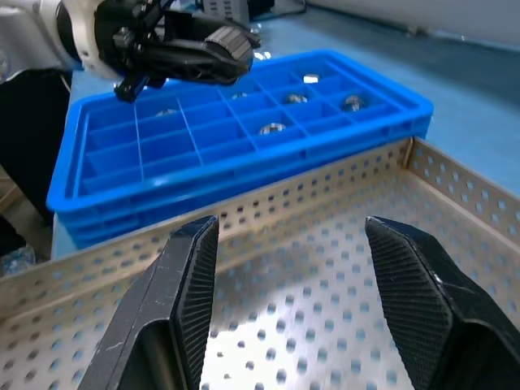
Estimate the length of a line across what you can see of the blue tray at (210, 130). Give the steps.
Physical span ≈ 36.3 cm
Edge pixels: (51, 183), (382, 75)
Span in pixels = √((382 - 51)² + (183 - 75)²) = 348 px
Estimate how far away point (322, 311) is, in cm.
22.3
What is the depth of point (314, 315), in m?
0.221
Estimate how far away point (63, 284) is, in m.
0.238
